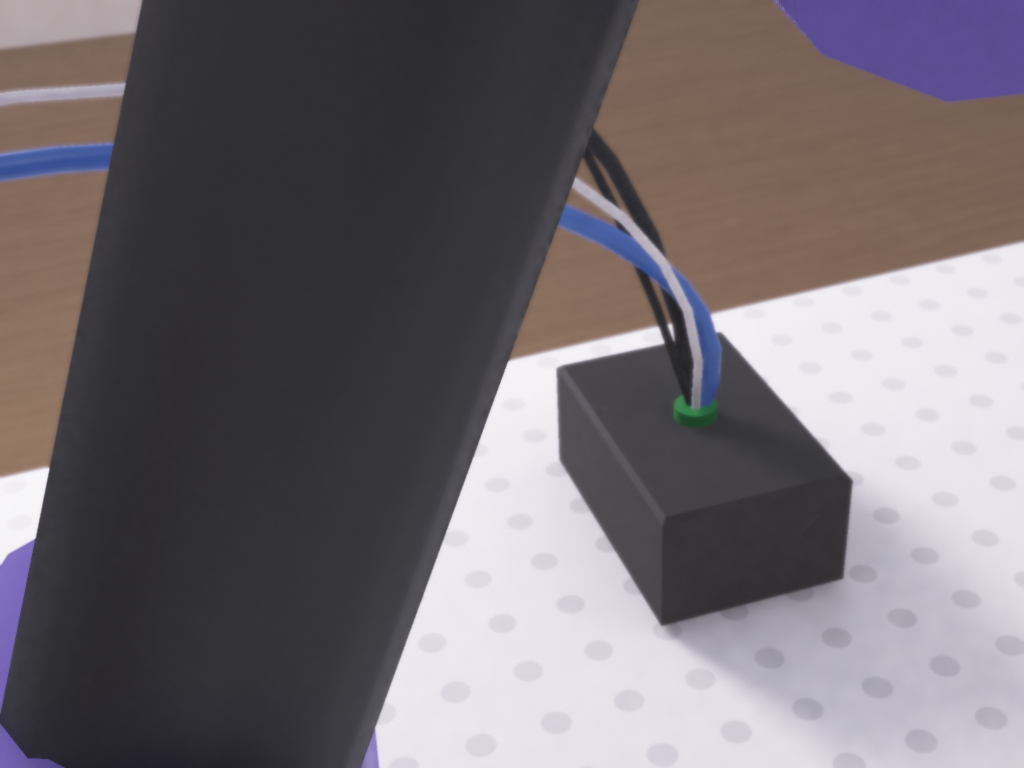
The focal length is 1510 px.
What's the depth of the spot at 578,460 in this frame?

22.9 inches

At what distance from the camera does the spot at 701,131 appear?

96.2 inches

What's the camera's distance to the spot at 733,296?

78.3 inches

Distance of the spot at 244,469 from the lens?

8.4 inches

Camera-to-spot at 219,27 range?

7.4 inches

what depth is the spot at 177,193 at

7.9 inches

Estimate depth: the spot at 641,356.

23.1 inches

